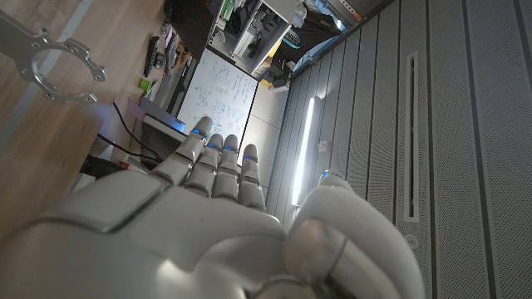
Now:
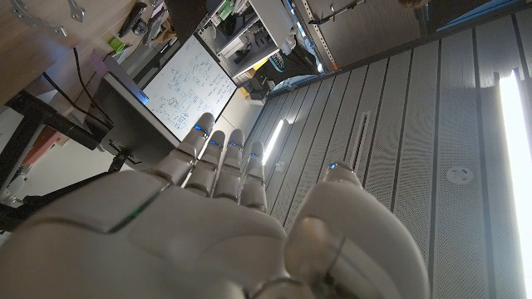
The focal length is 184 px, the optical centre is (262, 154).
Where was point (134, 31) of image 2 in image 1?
[155, 66]
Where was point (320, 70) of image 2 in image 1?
[341, 28]
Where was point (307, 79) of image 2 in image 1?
[329, 43]
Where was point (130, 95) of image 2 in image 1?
[167, 128]
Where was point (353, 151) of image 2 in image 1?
[406, 108]
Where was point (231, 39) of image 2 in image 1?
[240, 36]
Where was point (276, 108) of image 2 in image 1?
[302, 87]
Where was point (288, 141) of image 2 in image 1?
[325, 118]
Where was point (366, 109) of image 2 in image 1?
[411, 50]
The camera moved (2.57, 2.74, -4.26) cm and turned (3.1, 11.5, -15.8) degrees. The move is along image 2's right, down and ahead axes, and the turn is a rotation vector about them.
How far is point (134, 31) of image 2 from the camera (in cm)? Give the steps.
Match in image 1: (155, 66)
Lens distortion: small, but non-square pixels can throw off triangulation
Estimated depth ~ 83.3 cm
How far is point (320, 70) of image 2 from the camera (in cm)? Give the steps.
Match in image 1: (341, 28)
Lens distortion: small, but non-square pixels can throw off triangulation
Estimated depth ~ 239.1 cm
